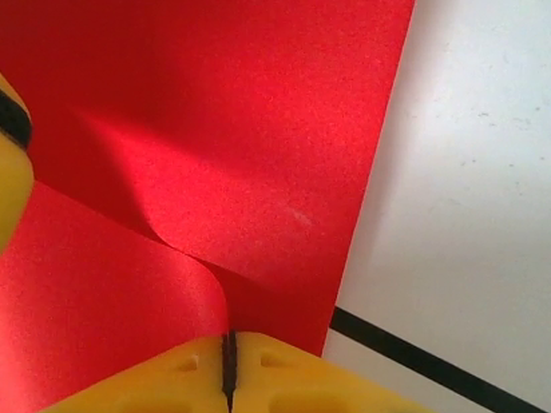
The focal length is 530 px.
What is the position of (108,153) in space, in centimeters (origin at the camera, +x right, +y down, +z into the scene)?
(-3.2, -1.0, 9.7)

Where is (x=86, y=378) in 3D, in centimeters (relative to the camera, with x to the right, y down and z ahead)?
(-3.6, 3.2, 9.8)

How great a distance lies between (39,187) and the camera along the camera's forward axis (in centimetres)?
10.0

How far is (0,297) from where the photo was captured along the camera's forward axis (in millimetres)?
100

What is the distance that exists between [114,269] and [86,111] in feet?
0.101

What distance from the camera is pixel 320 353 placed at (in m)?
0.096

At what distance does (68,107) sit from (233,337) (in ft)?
0.175

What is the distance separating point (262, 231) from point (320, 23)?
39mm

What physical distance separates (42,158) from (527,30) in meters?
0.092

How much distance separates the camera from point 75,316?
9.9cm

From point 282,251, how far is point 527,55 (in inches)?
2.15

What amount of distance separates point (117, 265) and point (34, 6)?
5.6 cm

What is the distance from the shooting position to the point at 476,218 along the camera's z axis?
9.5 centimetres

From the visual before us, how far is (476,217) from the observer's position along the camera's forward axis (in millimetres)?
95

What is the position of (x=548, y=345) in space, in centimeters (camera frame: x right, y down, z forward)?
(4.5, 2.3, 9.3)

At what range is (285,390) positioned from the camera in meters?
0.073

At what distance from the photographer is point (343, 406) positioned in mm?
72

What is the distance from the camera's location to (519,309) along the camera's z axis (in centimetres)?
9.4
